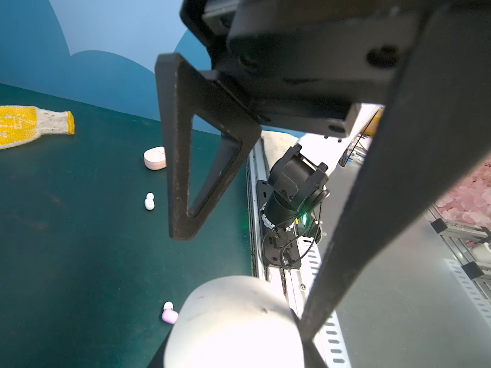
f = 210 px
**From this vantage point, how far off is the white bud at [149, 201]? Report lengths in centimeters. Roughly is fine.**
36 cm

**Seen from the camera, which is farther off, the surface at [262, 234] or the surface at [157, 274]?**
the surface at [262, 234]

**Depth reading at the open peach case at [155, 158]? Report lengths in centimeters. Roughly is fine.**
41 cm

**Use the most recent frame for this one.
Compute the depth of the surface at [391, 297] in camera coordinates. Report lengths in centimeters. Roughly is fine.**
39 cm

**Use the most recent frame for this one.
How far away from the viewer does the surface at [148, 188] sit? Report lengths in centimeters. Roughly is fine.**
39 cm

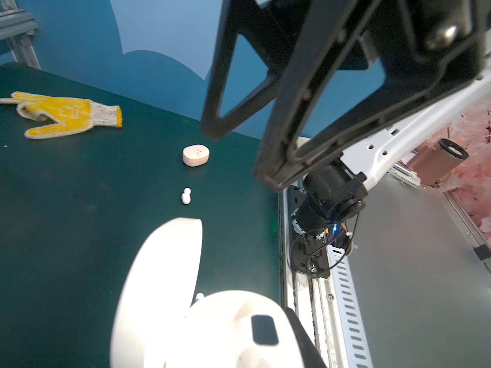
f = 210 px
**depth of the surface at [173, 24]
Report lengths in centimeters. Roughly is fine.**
49 cm

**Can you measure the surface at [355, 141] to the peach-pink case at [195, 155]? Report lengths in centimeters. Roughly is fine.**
39 cm

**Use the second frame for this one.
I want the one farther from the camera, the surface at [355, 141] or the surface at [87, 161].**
the surface at [87, 161]

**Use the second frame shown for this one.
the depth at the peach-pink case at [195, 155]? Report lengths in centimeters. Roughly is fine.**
44 cm

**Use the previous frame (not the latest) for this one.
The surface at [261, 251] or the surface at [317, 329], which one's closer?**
the surface at [317, 329]

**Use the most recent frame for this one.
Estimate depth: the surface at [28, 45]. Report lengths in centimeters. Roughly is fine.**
52 cm

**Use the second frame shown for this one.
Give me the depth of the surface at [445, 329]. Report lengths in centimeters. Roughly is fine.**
37 cm

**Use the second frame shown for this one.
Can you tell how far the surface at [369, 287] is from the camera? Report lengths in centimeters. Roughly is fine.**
38 cm

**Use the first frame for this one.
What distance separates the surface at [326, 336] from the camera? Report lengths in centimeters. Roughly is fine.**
30 cm

